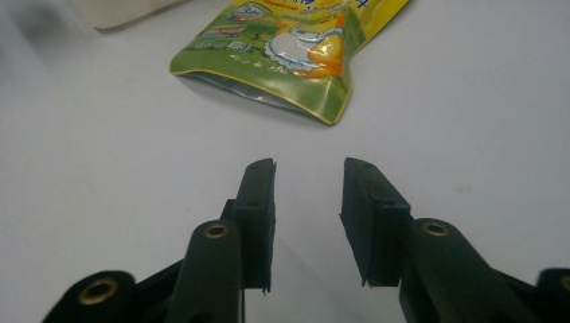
Looking at point column 463, row 216 and point column 144, row 53, the one further back is point column 144, row 53.
Straight-line distance, point column 180, row 128 to point column 281, row 252: 0.110 meters.
From the look of it, point column 499, row 127 is 0.178 meters from the camera.
Of the pair point column 281, row 252 and point column 180, row 128, the one farther out is point column 180, row 128.
Out of point column 47, row 285 and point column 510, row 53, the one further from the camera is point column 510, row 53.
